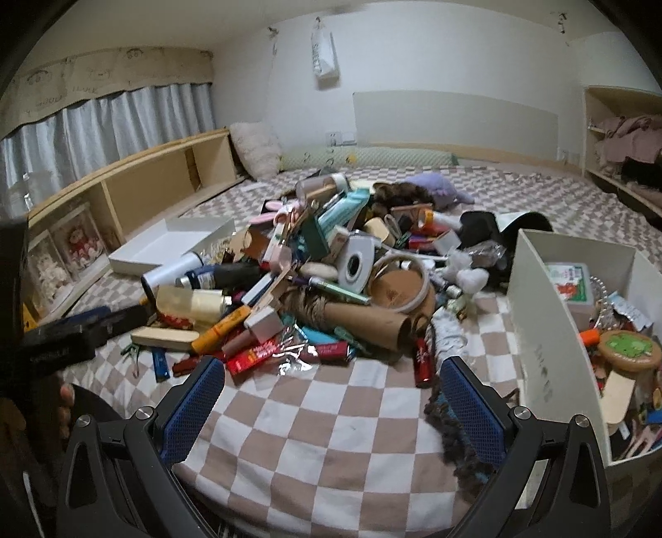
[INFO] the spot at <313, 236> depth estimate (cm): 35.8
[INFO] d(the spot at <313, 236>, the spot at <218, 241>) (cm): 28.7
[INFO] farther from camera (the spot at <363, 425> vs the spot at <349, 291>): spot at <349, 291>
[INFO] the spot at <212, 469>-the spot at <480, 140> closer to camera: spot at <212, 469>
[INFO] d(the spot at <349, 291>, the spot at <212, 469>) (cm): 25.0
